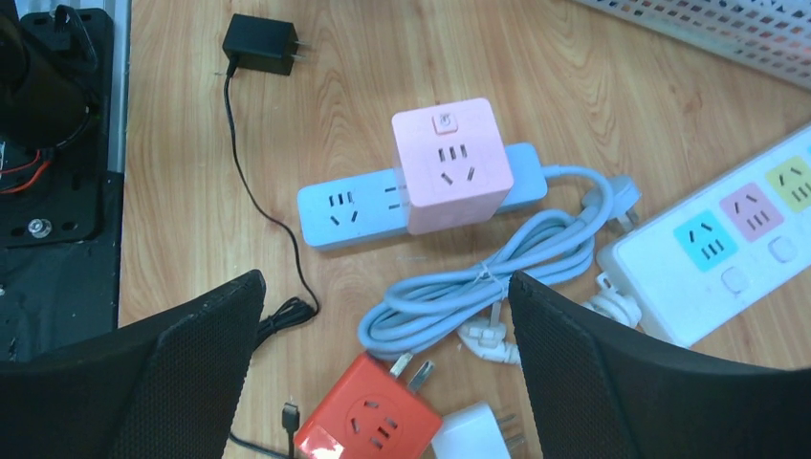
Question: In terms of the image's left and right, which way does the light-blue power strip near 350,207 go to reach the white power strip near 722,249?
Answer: Right.

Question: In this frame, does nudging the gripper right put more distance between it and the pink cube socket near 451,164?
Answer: No.

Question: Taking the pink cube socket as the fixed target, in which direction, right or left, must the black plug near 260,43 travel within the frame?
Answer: Right.

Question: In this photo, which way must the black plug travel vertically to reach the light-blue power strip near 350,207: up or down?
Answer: Down.

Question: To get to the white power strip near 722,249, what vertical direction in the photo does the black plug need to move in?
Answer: Down.

